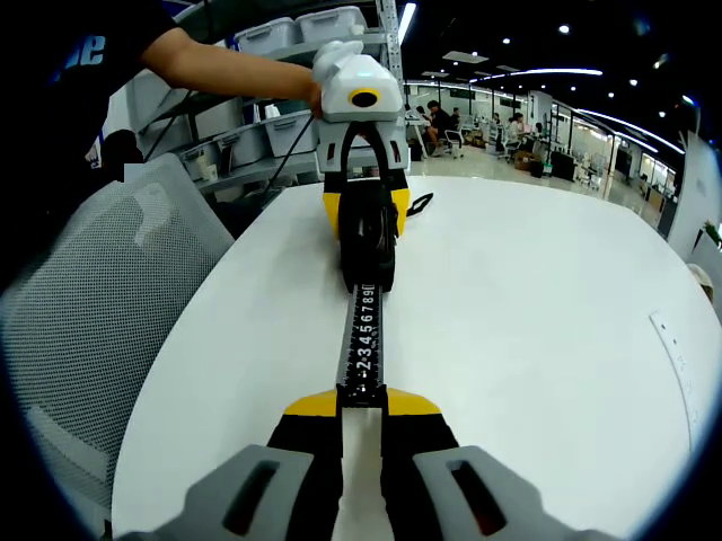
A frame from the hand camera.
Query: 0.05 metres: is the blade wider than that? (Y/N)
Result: N.
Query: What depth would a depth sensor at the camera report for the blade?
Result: 0.123 metres.
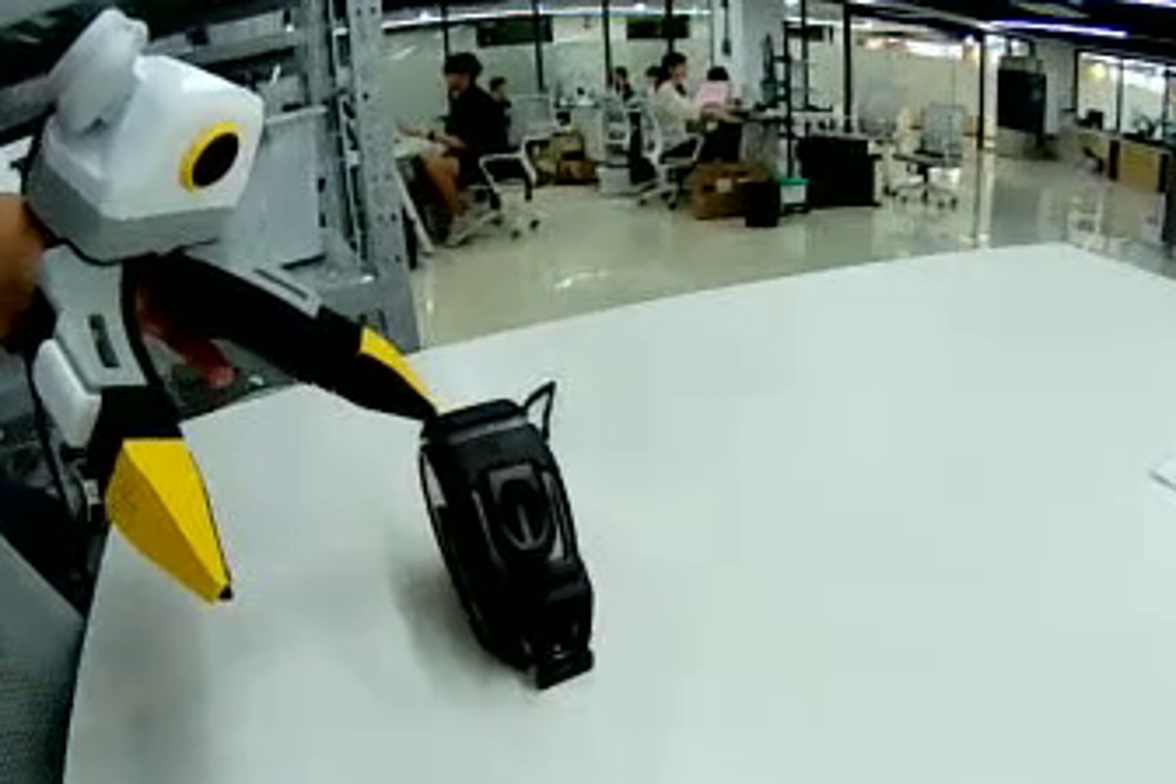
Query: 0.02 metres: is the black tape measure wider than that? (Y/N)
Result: Y.
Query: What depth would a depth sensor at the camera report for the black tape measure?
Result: 0.259 metres.
